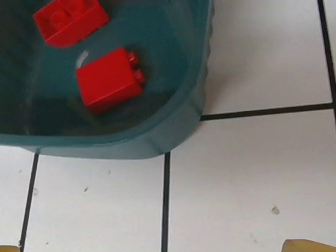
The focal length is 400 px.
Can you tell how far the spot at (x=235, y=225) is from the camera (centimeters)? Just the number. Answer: 22.2
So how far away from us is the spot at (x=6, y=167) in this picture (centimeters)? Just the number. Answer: 28.6
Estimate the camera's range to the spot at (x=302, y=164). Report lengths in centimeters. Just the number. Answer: 22.3
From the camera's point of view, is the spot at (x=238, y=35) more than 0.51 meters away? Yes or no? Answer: no
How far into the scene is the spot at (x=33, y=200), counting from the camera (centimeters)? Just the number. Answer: 26.8
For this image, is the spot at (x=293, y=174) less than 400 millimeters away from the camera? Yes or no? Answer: yes
